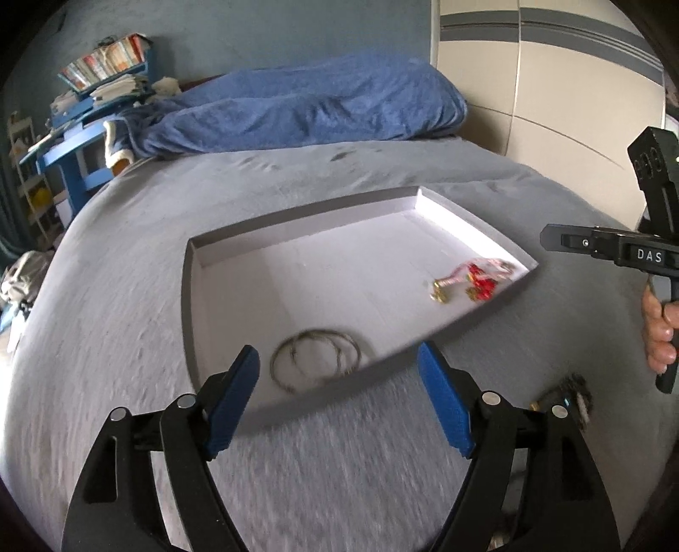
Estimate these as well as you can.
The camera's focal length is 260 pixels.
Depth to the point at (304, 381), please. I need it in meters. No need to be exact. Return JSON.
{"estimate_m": 0.16}

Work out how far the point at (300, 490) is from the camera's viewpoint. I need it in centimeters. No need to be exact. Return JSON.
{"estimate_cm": 11}

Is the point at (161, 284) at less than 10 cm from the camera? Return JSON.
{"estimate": false}

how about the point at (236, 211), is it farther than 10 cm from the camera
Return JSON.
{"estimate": true}

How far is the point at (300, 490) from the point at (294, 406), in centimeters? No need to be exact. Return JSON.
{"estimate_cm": 5}

